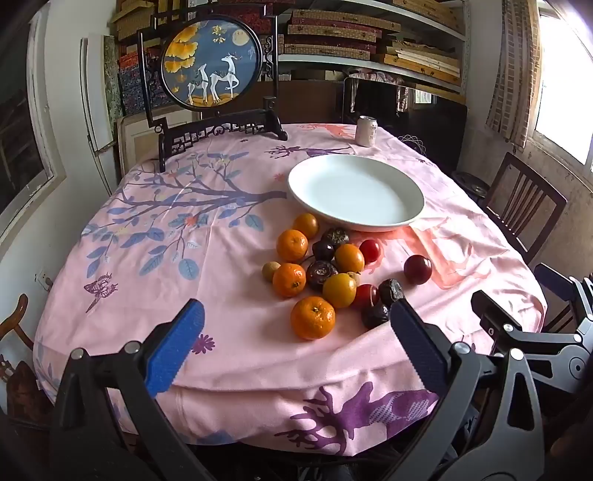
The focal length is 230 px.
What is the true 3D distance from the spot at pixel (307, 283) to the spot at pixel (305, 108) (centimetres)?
125.4 centimeters.
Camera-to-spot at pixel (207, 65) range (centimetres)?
46.3 centimeters.
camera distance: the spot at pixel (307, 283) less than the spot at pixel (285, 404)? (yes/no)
No.
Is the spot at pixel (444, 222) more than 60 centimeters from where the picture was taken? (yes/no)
No.
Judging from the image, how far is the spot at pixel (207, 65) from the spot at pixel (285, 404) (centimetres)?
72.3 centimeters.
